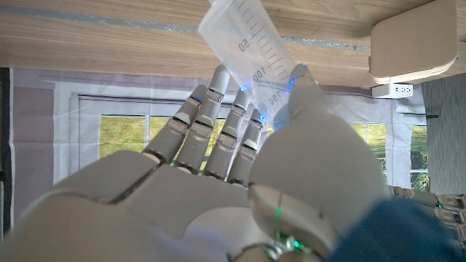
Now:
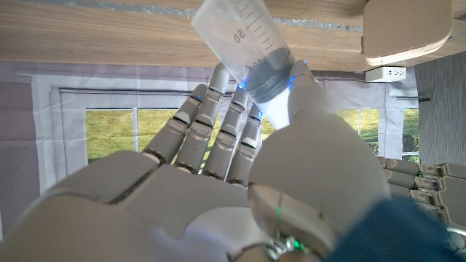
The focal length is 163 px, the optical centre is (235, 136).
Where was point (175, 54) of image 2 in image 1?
[188, 66]
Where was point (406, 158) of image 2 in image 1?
[415, 175]
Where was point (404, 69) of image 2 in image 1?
[411, 86]
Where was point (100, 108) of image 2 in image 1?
[114, 115]
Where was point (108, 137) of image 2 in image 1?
[120, 143]
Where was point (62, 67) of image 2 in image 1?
[83, 75]
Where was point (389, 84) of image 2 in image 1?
[396, 100]
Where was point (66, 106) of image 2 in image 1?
[83, 112]
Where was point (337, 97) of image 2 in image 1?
[344, 111]
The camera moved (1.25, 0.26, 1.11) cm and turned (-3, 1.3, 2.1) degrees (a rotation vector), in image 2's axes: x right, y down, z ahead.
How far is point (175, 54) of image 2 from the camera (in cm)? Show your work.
Same point in image 1: (188, 66)
Lens distortion: small, but non-square pixels can throw off triangulation
Depth by eye ≈ 43.2 cm
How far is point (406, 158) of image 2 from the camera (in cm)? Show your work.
Same point in image 1: (415, 175)
Lens distortion: small
Corrected for the turn = (415, 175) rotated by (3, -1.3, -2.1) degrees = (406, 159)
Shift in y = 159 − 158 = 1 px, too small to triangulate
Depth by eye ≈ 75.7 cm
